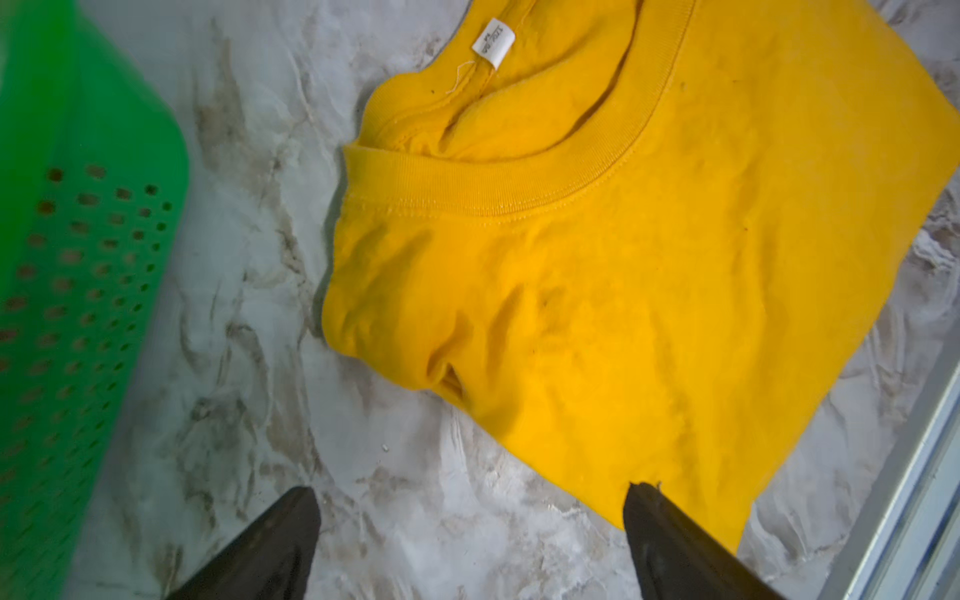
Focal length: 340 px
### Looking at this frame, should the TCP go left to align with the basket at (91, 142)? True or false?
True

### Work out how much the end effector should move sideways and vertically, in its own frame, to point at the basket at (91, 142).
0.099 m left, 0.085 m up

